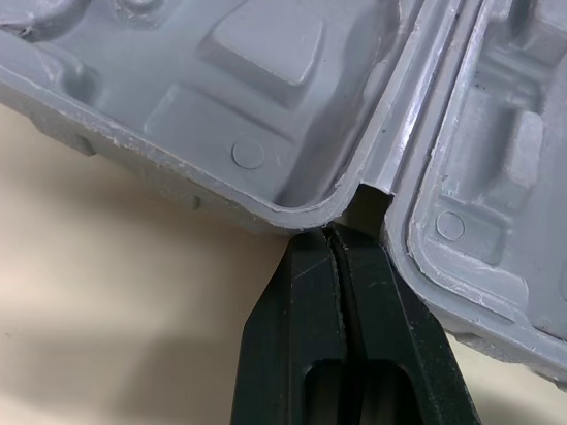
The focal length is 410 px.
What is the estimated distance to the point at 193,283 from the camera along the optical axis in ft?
0.327

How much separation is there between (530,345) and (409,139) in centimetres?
4.9

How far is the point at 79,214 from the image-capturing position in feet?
0.330

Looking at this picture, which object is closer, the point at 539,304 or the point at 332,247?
the point at 332,247

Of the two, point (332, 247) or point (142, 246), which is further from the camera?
point (142, 246)

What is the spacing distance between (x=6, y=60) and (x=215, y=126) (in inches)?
1.73

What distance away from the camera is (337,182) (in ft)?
0.276

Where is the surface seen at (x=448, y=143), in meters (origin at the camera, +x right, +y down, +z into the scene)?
(0.038, -0.016, 0.092)

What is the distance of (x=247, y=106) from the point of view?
0.346 feet

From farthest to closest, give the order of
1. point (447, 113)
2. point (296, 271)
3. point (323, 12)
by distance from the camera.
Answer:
1. point (323, 12)
2. point (447, 113)
3. point (296, 271)

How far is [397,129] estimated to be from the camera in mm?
89

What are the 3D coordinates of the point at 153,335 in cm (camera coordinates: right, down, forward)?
(-3.0, 2.9, 9.5)

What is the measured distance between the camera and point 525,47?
12.4cm

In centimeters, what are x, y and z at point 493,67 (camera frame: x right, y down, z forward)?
(6.5, -4.5, 12.3)

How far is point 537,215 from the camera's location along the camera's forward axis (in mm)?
113

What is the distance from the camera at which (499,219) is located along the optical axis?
10.8 cm

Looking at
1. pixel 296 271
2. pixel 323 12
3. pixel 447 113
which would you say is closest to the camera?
pixel 296 271

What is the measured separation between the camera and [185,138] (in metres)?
0.098

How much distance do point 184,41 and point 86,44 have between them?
2.4 cm

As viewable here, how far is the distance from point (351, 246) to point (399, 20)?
6.8cm

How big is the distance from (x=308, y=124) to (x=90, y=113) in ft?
0.176

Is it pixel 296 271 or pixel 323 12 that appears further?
pixel 323 12

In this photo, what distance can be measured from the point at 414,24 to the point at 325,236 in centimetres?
6.3
